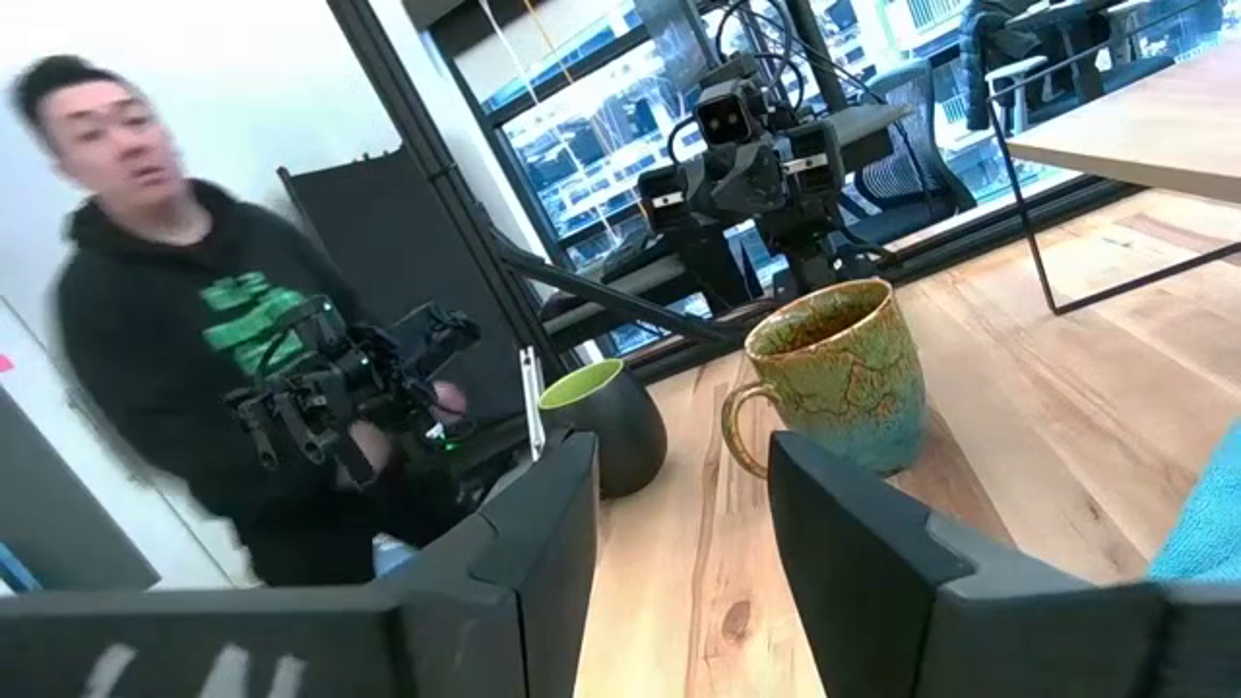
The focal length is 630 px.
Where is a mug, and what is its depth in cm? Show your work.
Pixel: (828, 349)
Edges: (759, 380), (922, 375)
Size in the image = √((922 - 759)² + (380 - 375)²) = 163 px
Physical size ≈ 10.0 cm
Distance from the camera = focal length × physical size / size in the image = 630 × 10.0 / 163 = 38.7 cm
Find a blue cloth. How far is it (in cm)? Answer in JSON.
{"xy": [1199, 555], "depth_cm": 26.0}
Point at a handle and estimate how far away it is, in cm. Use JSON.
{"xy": [757, 388], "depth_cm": 40.3}
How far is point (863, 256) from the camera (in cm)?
75.3
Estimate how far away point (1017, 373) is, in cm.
45.4
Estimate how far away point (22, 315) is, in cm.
261.1
